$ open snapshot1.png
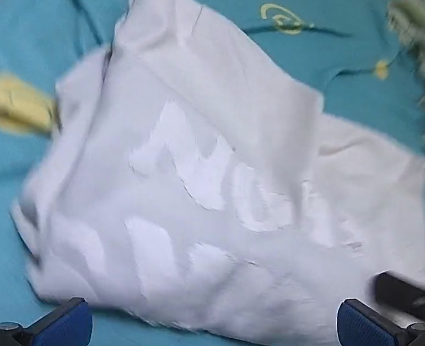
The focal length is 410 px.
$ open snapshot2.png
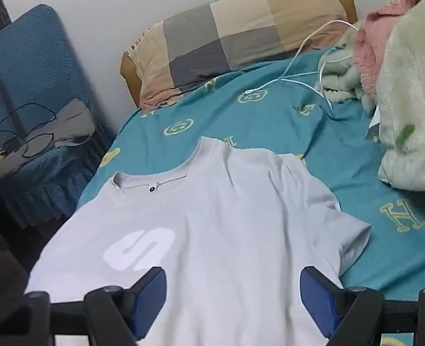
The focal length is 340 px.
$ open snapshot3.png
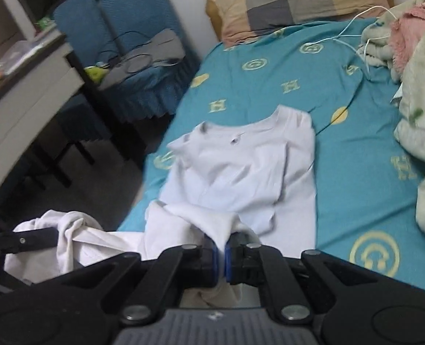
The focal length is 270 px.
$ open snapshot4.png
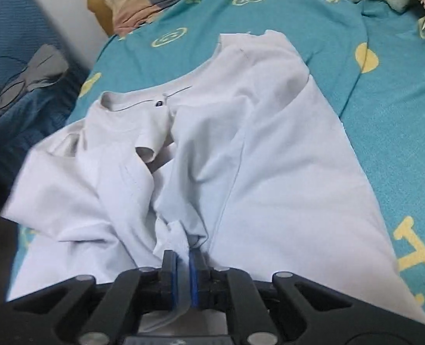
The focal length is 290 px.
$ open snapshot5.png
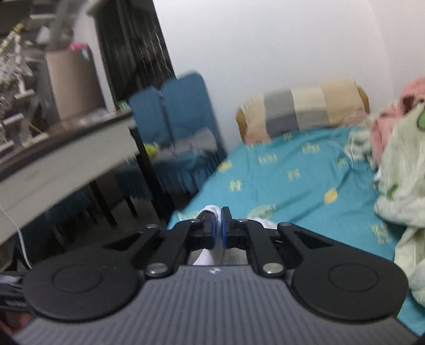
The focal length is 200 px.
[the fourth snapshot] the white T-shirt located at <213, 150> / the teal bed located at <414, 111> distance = 19 cm
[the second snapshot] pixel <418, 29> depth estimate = 32 cm
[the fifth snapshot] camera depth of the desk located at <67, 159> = 56 cm
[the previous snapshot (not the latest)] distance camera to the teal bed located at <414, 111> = 21 cm
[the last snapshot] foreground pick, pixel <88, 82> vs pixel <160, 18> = Pixel <160, 18>
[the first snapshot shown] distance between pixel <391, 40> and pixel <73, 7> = 55 cm
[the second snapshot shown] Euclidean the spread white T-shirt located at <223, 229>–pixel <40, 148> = 93 cm
